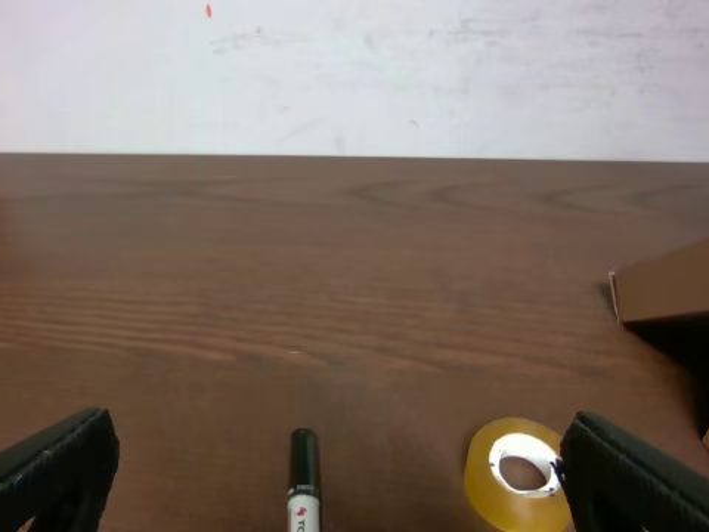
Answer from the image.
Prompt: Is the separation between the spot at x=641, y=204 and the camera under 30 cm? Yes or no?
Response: no

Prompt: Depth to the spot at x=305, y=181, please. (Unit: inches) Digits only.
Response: 21.7

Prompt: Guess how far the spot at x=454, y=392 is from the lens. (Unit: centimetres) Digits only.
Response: 30.1

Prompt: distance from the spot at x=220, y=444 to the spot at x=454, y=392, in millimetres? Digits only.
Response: 143

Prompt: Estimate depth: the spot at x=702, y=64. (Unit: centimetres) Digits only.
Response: 51.4

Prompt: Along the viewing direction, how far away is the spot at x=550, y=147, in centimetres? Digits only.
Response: 57.6

